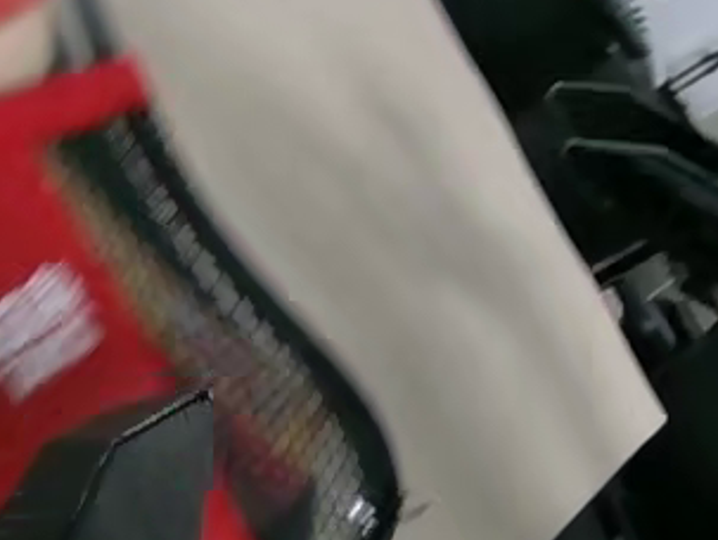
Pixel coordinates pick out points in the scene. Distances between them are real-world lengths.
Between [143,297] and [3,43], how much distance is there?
61 millimetres

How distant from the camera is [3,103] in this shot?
7.06 inches

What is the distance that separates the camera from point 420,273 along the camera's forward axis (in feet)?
1.28

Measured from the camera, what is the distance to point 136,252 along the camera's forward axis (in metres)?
0.19

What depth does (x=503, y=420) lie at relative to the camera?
38.8 cm

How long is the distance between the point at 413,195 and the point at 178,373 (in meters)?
0.26

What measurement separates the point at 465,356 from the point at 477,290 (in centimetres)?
6.3

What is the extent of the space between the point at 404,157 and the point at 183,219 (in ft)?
0.81

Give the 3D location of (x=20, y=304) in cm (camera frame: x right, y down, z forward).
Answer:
(-5.5, 0.6, 15.7)

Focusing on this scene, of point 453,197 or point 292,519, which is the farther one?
point 453,197

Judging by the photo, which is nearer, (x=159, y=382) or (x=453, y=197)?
(x=159, y=382)

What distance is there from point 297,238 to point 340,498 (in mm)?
126

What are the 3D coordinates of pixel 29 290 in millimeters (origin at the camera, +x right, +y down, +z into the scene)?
(-55, 4, 160)

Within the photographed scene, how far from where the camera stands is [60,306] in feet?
0.54

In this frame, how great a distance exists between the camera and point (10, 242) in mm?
162

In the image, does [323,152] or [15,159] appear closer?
[15,159]

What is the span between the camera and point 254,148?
32.0cm

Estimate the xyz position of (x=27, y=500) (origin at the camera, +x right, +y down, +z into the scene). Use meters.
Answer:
(-0.026, 0.018, 0.073)

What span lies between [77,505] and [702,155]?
0.31 metres

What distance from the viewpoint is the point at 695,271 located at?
0.33m

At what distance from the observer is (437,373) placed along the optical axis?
1.157ft
